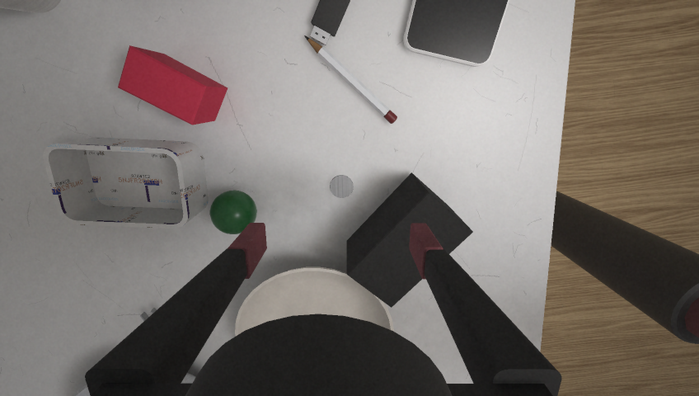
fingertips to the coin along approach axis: 11.3 centimeters
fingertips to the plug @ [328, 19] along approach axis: 10.3 centimeters
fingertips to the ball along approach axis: 7.7 centimeters
